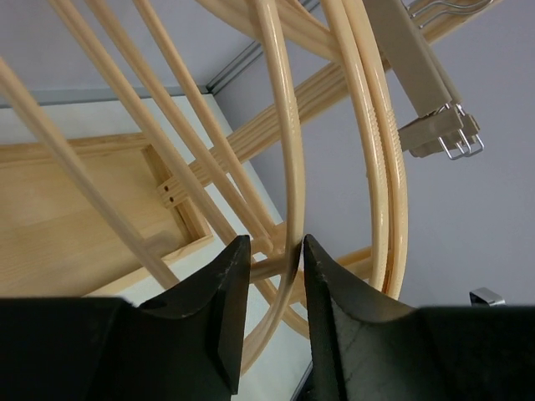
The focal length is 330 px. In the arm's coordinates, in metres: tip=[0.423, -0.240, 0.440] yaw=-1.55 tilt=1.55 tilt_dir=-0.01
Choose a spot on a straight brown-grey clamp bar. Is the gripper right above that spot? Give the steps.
Straight brown-grey clamp bar: pixel (402, 43)
Where the gripper would land: (25, 370)
Error right in the image ≈ 0.075 m
Error up in the image ≈ 0.189 m
Image right, in the arm's axes = (cos(yaw), sin(yaw)) = (cos(-1.55), sin(-1.55)) = (0.021, -1.000)
Image up, in the arm's axes = (-sin(yaw), cos(yaw)) = (1.000, 0.021)
Move = error right * image right + error up * image up = 0.075 * (0.021, -1.000) + 0.189 * (1.000, 0.021) = (0.191, -0.071) m
Goal = tip + move = (0.423, -0.240) + (0.191, -0.071) = (0.614, -0.311) m
Distance to move = sqrt(0.191^2 + (-0.071)^2) = 0.204 m
Lined up (within 0.02 m)? 0.204 >= 0.02, so no
